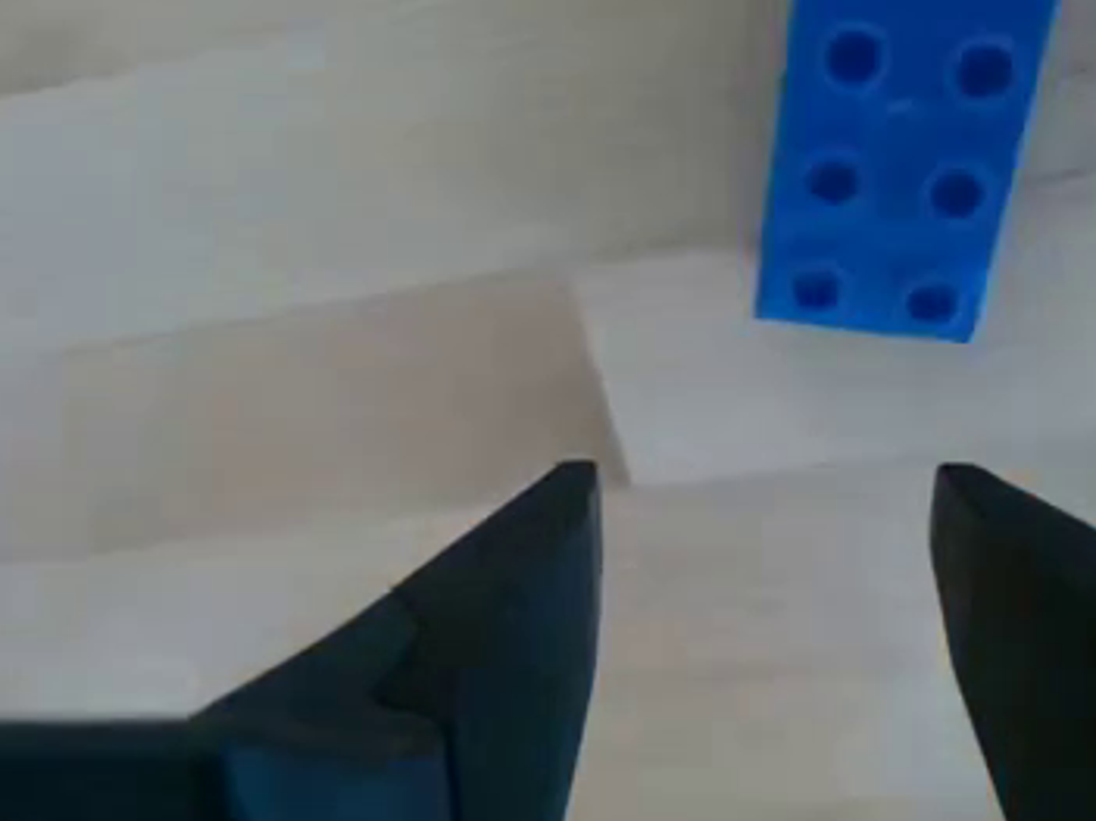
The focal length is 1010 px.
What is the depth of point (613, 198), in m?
0.17
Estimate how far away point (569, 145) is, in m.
0.16
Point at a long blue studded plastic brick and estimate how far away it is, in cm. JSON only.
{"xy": [922, 92], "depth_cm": 12.5}
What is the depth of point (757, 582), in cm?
20.5
